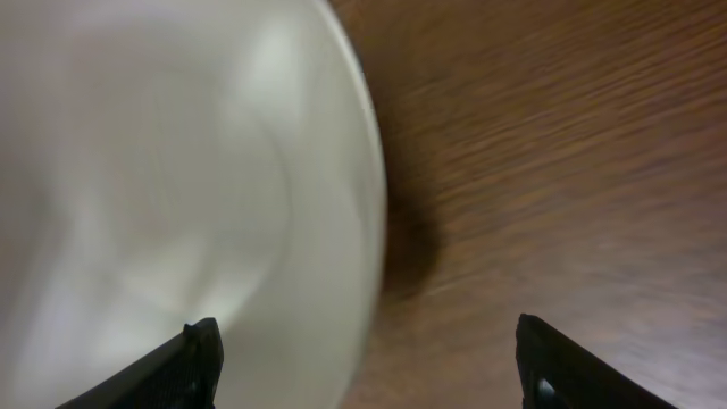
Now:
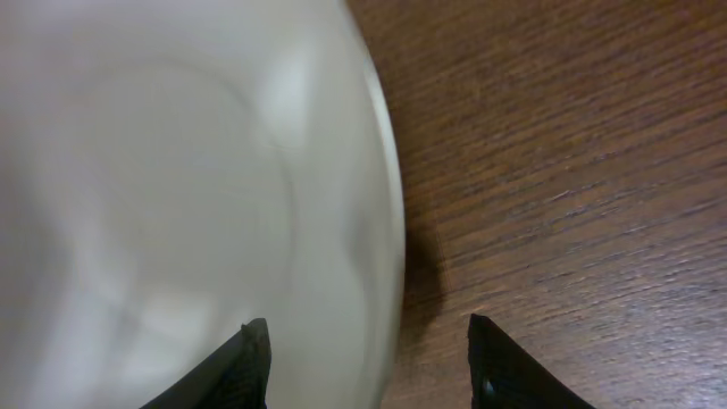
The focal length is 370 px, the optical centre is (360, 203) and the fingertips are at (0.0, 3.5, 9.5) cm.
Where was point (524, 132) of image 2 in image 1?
[487, 140]
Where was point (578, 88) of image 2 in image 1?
[530, 107]
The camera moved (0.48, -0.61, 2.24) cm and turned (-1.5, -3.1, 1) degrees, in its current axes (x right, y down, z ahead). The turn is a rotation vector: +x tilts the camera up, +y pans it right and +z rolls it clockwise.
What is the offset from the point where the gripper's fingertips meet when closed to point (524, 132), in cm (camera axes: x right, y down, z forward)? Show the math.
Match in image 1: (487, 140)
Lens distortion: small
Corrected for the turn = (487, 140) rotated by (1.5, 3.1, -1) degrees = (509, 126)
Disparity in x = 509 - 524 = -15 px
Pixels from centre = 509 - 360 = 149 px
Depth = (focal length · move right - pixels from centre · move ahead) / disparity = (370 · 0.48 - 149 · 2.24) / (-15) = (177.6 - 333.76) / (-15) = -156.16 / (-15) = 10.4 cm
Right of the camera = (x - centre x) · depth / focal length = (524 - 360) · 10.4 / 370 = 4.6 cm
Down from the camera = (y - centre y) · depth / focal length = (132 - 203) · 10.4 / 370 = -2.0 cm
From the fingertips = (right, down, depth) - fingertips = (4.6, -2.0, 10.4) - (0.0, 3.5, 9.5) = (4.6, -5.5, 0.9) cm
Would the fingertips close on that exact spot? no
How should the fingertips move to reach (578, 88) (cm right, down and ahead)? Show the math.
Match in image 1: (530, 107)
Lens distortion: small
Corrected for the turn = (530, 107) rotated by (1.5, 3.1, -1) degrees = (554, 91)
Disparity in x = 554 - 578 = -24 px
Pixels from centre = 554 - 360 = 194 px
Depth = (focal length · move right - pixels from centre · move ahead) / disparity = (370 · 0.48 - 194 · 2.24) / (-24) = (177.6 - 434.56) / (-24) = -256.96 / (-24) = 10.7 cm
Right of the camera = (x - centre x) · depth / focal length = (578 - 360) · 10.7 / 370 = 6.3 cm
Down from the camera = (y - centre y) · depth / focal length = (88 - 203) · 10.7 / 370 = -3.3 cm
From the fingertips = (right, down, depth) - fingertips = (6.3, -3.3, 10.7) - (0.0, 3.5, 9.5) = (6.3, -6.8, 1.2) cm
Would the fingertips close on that exact spot? no
